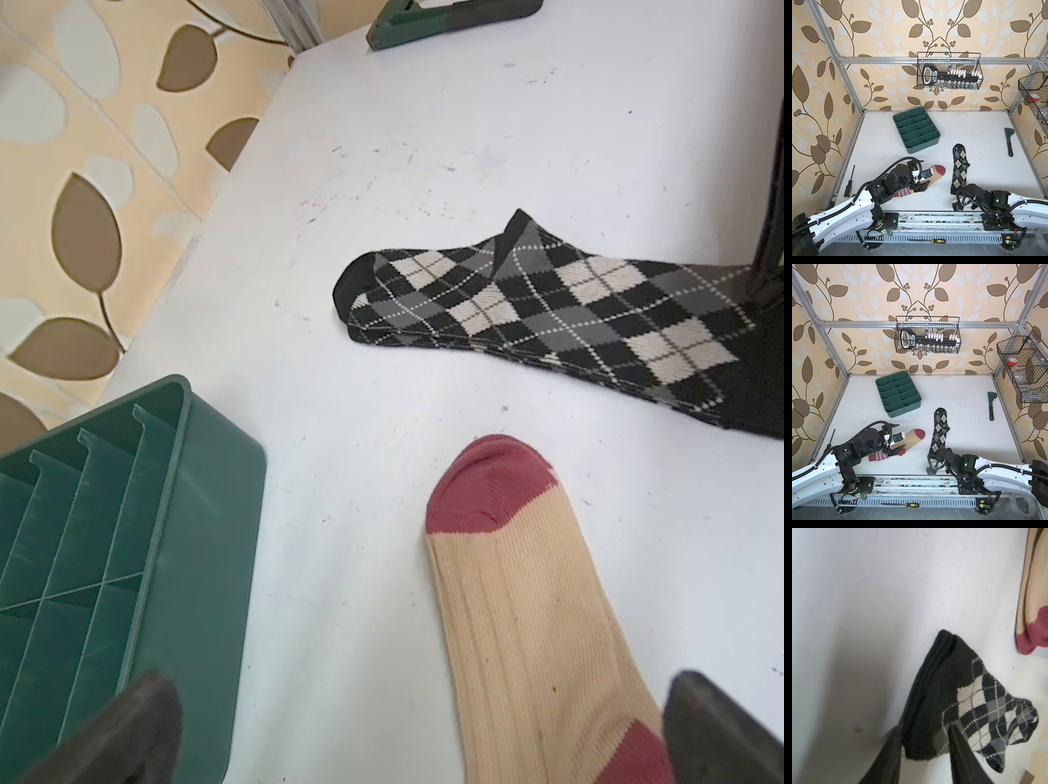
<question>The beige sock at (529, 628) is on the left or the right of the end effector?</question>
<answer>Right.</answer>
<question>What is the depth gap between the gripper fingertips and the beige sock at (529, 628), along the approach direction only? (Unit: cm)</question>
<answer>About 10.3 cm.</answer>
